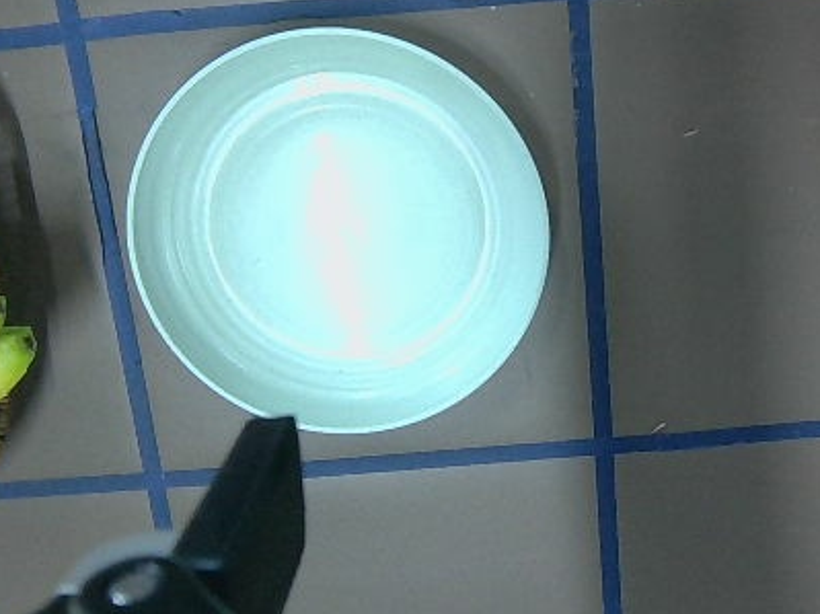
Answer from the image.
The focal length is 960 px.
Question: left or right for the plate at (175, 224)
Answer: Left.

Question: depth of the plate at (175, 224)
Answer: Approx. 46.0 centimeters.

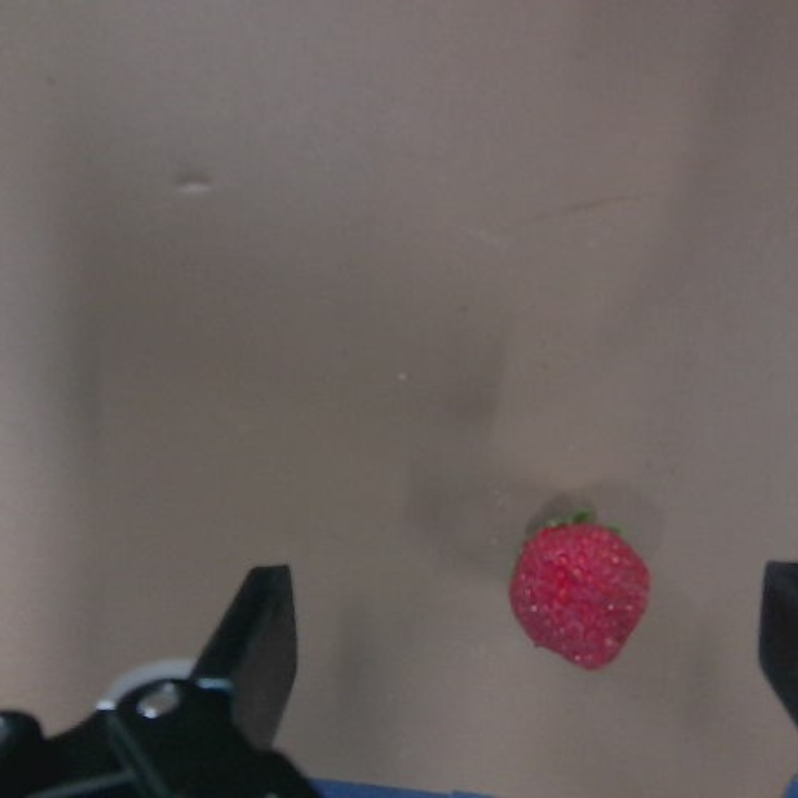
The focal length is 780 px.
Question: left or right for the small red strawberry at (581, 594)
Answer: Right.

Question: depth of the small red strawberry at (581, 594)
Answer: Approx. 16.8 centimeters.

